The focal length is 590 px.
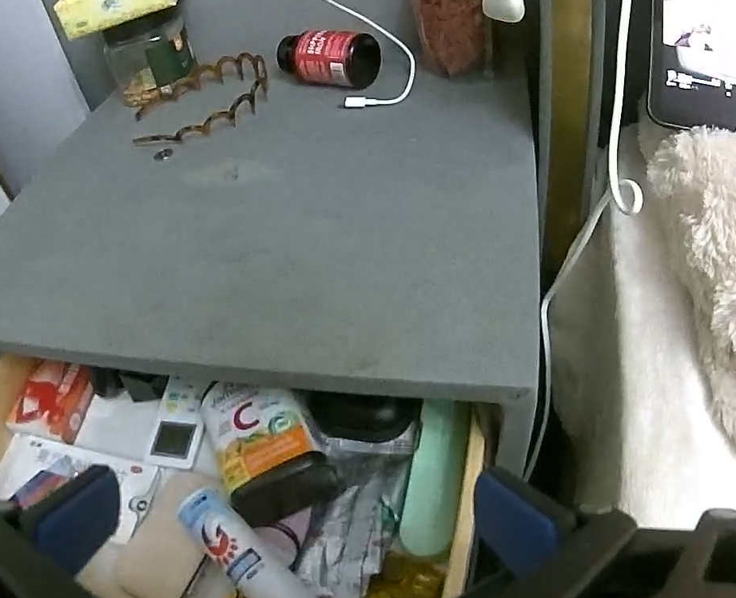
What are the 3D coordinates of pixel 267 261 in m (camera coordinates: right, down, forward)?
(-0.063, -0.024, 0.369)

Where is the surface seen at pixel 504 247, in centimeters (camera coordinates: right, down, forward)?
(8.2, -3.1, 34.9)

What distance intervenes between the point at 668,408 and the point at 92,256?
0.39m

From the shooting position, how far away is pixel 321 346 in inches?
12.49

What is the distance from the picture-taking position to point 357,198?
402 millimetres

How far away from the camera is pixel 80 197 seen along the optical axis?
0.46 m

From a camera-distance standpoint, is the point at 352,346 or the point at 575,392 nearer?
the point at 352,346

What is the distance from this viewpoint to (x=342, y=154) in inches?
17.49

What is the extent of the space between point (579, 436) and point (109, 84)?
64.1cm

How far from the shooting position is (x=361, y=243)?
1.213ft

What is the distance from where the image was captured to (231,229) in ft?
1.31

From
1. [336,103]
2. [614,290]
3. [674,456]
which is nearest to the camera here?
[674,456]

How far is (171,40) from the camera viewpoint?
0.54m

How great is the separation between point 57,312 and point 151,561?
0.18m

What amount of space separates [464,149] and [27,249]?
1.157 feet

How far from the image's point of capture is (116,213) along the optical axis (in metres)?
0.43

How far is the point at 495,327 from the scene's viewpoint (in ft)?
1.01

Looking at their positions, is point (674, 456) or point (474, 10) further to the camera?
point (474, 10)

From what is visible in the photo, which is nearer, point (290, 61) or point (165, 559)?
point (165, 559)

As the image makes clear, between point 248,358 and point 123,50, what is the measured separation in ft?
1.32

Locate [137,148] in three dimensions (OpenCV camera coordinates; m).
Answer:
(-0.209, -0.142, 0.506)

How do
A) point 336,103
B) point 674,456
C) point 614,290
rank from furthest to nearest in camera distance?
1. point 336,103
2. point 614,290
3. point 674,456

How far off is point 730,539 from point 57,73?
0.78 m
